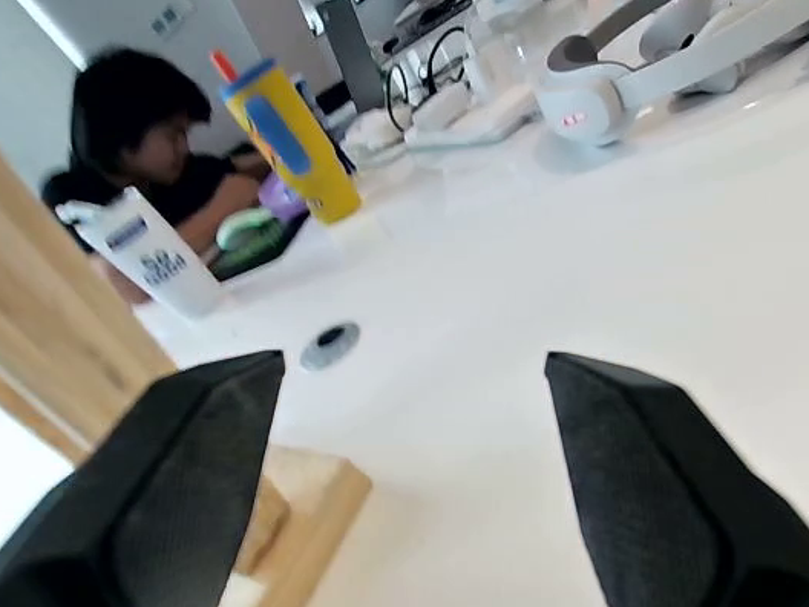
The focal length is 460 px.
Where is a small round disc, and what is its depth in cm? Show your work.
Location: (330, 345)
Edges: (308, 368), (353, 322)
Apparent size = √((353 − 308)² + (368 − 322)²) = 64 px
Actual size ≈ 5.4 cm
Distance from the camera = focal length × actual size / apparent size = 460 × 5.4 / 64 = 38.8 cm
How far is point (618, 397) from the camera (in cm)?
7.2
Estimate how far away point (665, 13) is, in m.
0.41
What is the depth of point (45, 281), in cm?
13.6
